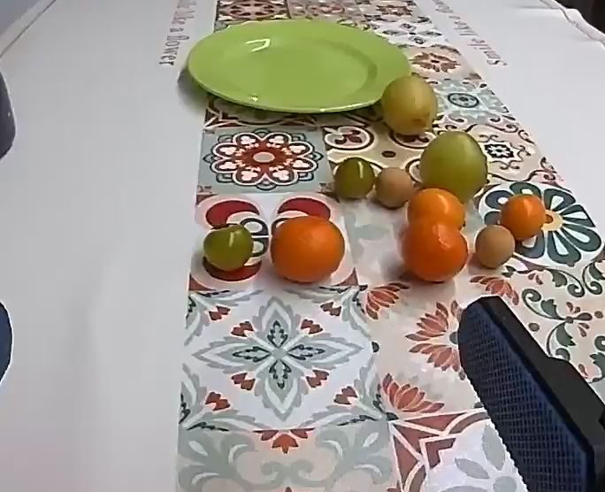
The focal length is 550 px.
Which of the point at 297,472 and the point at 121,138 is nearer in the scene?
the point at 297,472

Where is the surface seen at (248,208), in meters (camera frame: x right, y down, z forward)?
(-0.037, -0.026, 0.373)

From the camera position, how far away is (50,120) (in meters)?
0.449

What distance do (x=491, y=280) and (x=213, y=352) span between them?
0.569ft

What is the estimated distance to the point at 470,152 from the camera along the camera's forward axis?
0.357 meters

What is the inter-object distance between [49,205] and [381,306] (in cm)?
23.9

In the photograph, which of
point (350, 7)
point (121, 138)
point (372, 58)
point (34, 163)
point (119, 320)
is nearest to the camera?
point (119, 320)

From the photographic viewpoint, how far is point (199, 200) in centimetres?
37.5

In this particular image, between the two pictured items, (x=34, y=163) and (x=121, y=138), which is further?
(x=121, y=138)

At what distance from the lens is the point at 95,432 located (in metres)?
0.239

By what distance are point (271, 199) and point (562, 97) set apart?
1.172 feet

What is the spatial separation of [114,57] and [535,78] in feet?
1.570

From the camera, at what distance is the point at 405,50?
59.1 centimetres

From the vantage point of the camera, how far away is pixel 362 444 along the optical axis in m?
0.246

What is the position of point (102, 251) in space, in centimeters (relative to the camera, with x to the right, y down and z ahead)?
(-12.6, 0.6, 33.0)

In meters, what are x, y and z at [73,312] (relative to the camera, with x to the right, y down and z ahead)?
(-0.129, 0.042, 0.292)

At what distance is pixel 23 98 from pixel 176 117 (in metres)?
0.172

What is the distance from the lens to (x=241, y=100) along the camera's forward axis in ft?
1.453

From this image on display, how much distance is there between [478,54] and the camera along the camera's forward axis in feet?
1.961

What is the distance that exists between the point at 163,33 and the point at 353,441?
0.542 meters

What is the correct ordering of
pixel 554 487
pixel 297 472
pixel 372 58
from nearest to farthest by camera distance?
pixel 554 487
pixel 297 472
pixel 372 58

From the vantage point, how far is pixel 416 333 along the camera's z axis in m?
0.298

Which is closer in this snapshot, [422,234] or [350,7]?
[422,234]
